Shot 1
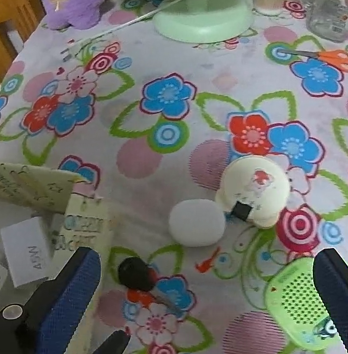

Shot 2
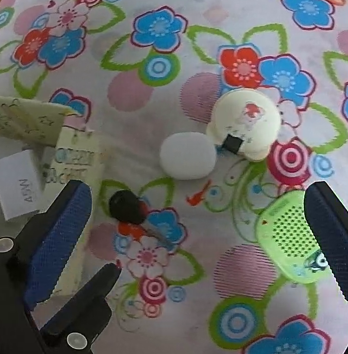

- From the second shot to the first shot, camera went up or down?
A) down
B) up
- B
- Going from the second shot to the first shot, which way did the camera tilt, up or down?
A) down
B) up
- B
